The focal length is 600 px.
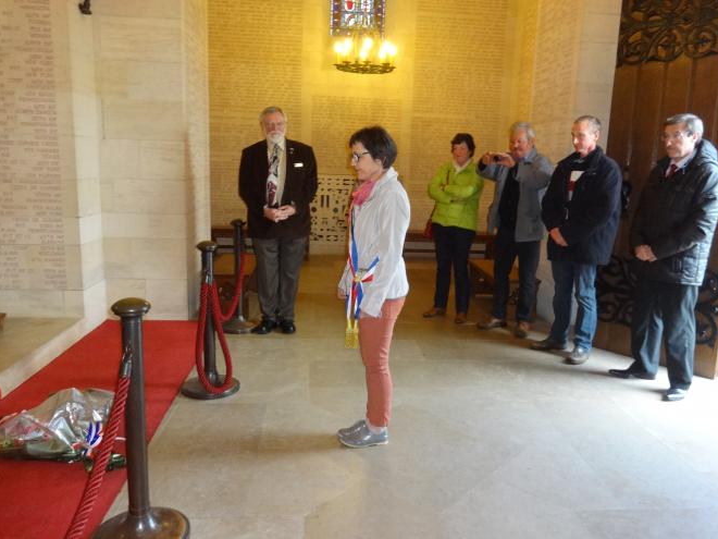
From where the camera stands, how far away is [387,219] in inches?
109

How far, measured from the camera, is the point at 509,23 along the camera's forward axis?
8934 mm

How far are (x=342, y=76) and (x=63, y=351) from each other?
6037 mm

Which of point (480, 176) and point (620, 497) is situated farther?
point (480, 176)

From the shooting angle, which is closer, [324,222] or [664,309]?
[664,309]

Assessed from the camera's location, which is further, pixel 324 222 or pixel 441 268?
pixel 324 222

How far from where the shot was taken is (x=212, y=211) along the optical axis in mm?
9171

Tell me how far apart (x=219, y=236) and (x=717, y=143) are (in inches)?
256

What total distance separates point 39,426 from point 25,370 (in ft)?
3.62

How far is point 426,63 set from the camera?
9036 mm

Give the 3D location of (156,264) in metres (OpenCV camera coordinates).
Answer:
(-1.73, -0.05, 5.20)

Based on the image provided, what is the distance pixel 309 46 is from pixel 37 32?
16.6 feet

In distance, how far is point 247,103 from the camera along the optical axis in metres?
8.89

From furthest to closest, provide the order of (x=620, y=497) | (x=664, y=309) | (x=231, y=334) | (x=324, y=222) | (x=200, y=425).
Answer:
(x=324, y=222)
(x=231, y=334)
(x=664, y=309)
(x=200, y=425)
(x=620, y=497)

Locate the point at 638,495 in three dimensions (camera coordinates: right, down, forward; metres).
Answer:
(1.27, 1.03, 2.73)

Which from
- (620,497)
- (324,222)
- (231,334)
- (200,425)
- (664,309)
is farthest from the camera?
(324,222)

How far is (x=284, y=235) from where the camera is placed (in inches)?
191

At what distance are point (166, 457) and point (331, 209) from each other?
21.5 ft

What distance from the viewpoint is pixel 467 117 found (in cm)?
914

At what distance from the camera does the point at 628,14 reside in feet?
15.6

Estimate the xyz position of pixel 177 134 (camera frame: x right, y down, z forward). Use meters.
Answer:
(-1.50, -1.11, 5.03)

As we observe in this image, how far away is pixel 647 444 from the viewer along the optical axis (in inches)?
127

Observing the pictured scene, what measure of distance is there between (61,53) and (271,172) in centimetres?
169
